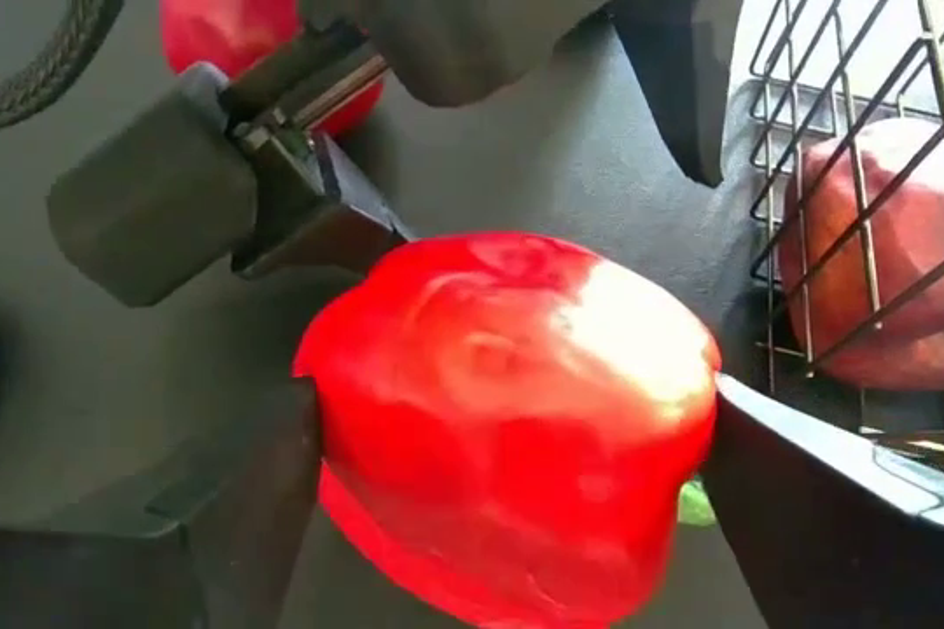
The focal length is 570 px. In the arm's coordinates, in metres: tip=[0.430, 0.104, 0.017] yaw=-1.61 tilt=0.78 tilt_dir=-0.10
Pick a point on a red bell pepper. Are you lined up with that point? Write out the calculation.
Red bell pepper: at (506, 420)
Spot straight below the gripper: (525, 413)
Offset right in the image ~ -0.007 m
Offset up in the image ~ -0.007 m
Image right, in the arm's axes = (cos(yaw), sin(yaw)) = (cos(-1.61), sin(-1.61)) = (-0.039, -0.999)
Image up, in the arm's axes = (-sin(yaw), cos(yaw)) = (0.999, -0.039)
Move = offset right * image right + offset up * image up = -0.007 * (-0.039, -0.999) + (-0.007) * (0.999, -0.039) = (-0.007, 0.007) m
New position = tip + move = (0.430, 0.104) + (-0.007, 0.007) = (0.423, 0.111) m
Distance to move = sqrt((-0.007)**2 + 0.007**2) = 0.010 m
Lined up (within 0.02 m)? 0.010 < 0.02, so yes
